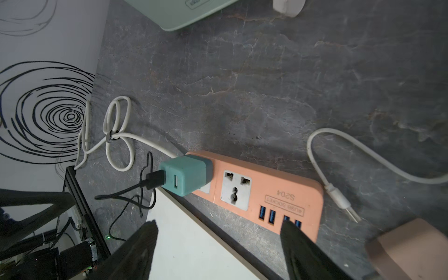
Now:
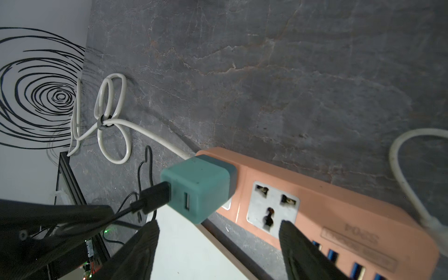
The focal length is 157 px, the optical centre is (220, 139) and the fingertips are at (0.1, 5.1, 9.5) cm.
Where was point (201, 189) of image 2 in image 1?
[185, 172]
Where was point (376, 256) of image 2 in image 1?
[294, 208]
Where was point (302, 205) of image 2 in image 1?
[253, 182]
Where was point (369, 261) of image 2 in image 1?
[291, 213]
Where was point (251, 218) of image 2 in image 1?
[223, 197]
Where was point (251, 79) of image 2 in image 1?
[224, 99]
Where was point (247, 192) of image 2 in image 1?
[220, 178]
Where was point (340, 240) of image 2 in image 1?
[275, 202]
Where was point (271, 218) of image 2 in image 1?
[236, 195]
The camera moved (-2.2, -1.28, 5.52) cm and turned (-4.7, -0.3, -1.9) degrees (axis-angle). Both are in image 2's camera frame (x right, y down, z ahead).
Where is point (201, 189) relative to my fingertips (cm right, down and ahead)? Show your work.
In image 1: (185, 172)
Lens distortion: small
Without the rotation = (185, 172) rotated by (4.7, 0.3, 1.9) degrees = (185, 158)
Shift in y = 158 - 189 = -31 px
Pixels from centre = 158 - 139 = 19 px
Depth = (focal length × move down - pixels from centre × move ahead) / shift = (157 × (-1.28) - 19 × 5.52) / (-31) = (-200.96 - 104.88) / (-31) = -305.84 / (-31) = 9.9 cm
Right of the camera ≈ -1.2 cm
Down from the camera ≈ 2.9 cm
From the fingertips = (right, down, depth) - fingertips = (-1.2, 2.9, 9.9) - (0.1, 5.1, 9.5) = (-1.3, -2.2, 0.4) cm
Between the fingers? maybe
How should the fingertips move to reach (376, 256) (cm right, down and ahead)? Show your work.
In image 1: (294, 208)
Lens distortion: small
Without the rotation = (294, 208) rotated by (4.7, 0.3, 1.9) degrees = (291, 196)
Shift in x = 291 - 376 = -85 px
Pixels from centre = 291 - 220 = 71 px
Depth = (focal length × move right - pixels from centre × move ahead) / shift = (157 × (-2.2) - 71 × 5.52) / (-85) = (-345.4 - 391.92) / (-85) = -737.32 / (-85) = 8.7 cm
Right of the camera ≈ 8.7 cm
Down from the camera ≈ 6.0 cm
From the fingertips = (right, down, depth) - fingertips = (8.7, 6.0, 8.7) - (0.1, 5.1, 9.5) = (8.6, 0.9, -0.8) cm
Between the fingers? no
